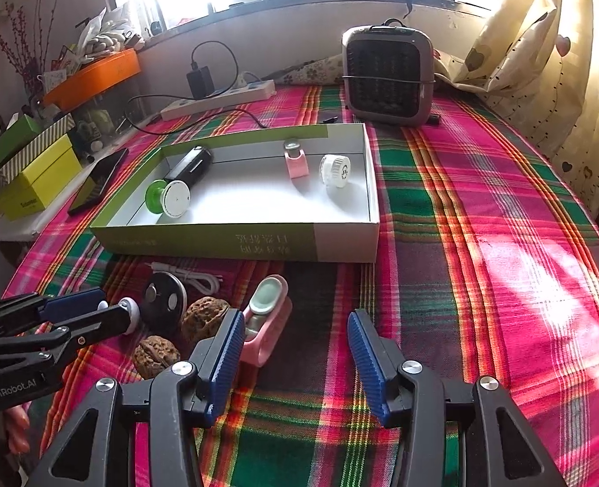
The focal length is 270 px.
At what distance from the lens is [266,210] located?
0.221 meters

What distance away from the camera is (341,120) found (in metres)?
0.341

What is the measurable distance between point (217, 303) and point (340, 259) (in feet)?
0.263

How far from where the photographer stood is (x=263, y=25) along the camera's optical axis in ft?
1.495

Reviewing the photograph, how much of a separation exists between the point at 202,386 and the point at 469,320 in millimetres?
144

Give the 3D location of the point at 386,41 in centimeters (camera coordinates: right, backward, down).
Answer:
(10.2, -23.8, -23.6)

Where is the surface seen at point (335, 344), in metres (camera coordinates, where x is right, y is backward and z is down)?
(0.020, -0.138, 0.054)

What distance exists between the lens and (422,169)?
0.241 meters

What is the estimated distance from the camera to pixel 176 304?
0.478 ft

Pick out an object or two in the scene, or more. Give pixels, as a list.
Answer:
- coiled white cable (195, 278)

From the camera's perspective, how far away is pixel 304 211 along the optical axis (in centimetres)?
21.5

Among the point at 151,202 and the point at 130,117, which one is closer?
the point at 151,202

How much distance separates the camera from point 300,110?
393mm

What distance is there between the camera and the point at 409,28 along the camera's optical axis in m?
0.223

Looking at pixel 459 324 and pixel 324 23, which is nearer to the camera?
pixel 459 324

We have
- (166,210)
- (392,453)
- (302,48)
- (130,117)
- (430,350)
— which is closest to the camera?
(392,453)

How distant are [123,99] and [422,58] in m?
0.674

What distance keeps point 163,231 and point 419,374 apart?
0.581ft
